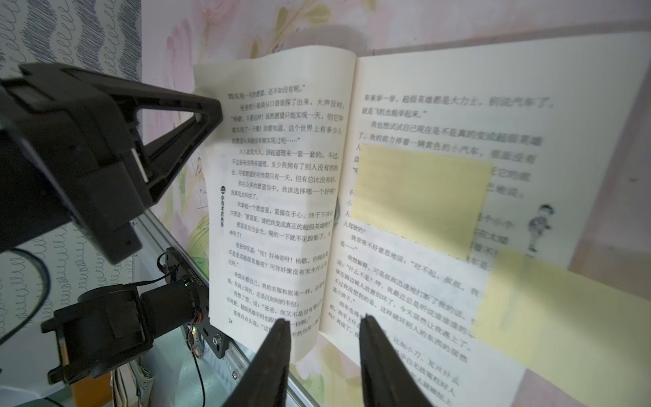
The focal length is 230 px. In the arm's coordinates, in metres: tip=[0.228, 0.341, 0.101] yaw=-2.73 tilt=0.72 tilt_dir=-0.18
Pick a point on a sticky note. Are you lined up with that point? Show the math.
Sticky note: at (419, 197)
Where the gripper would land if lowered vertically: (387, 272)
Error right in the image ≈ 0.019 m
Error up in the image ≈ 0.048 m
Image right, in the arm's axes = (cos(yaw), sin(yaw)) = (cos(-2.73), sin(-2.73)) = (-0.916, -0.400)
Image up, in the arm's axes = (-sin(yaw), cos(yaw)) = (0.400, -0.916)
Move = error right · image right + error up · image up = 0.019 · (-0.916, -0.400) + 0.048 · (0.400, -0.916) = (0.002, -0.052) m
New position = tip + move = (0.228, 0.341) + (0.002, -0.052) = (0.230, 0.289) m
Distance to move = √(0.002² + (-0.052)²) = 0.052 m
Lined up (within 0.02 m)? 0.052 ≥ 0.02, so no
